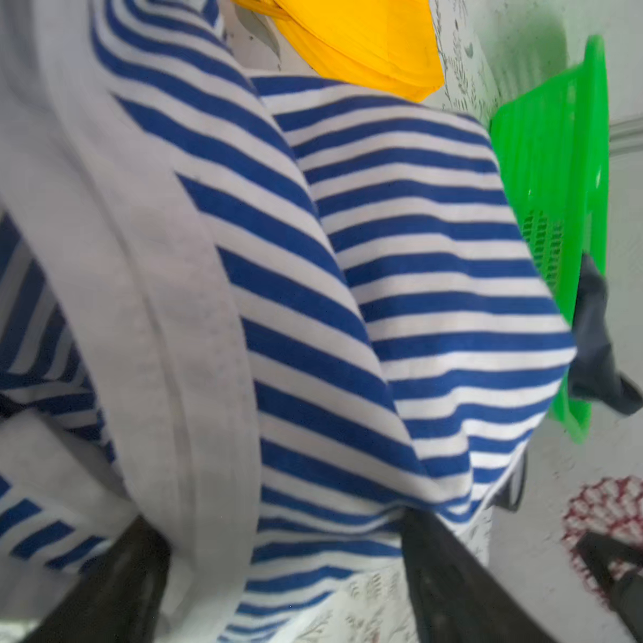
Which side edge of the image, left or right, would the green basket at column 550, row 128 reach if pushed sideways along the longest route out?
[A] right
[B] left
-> [B]
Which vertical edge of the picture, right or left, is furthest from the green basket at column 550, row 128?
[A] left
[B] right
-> [A]
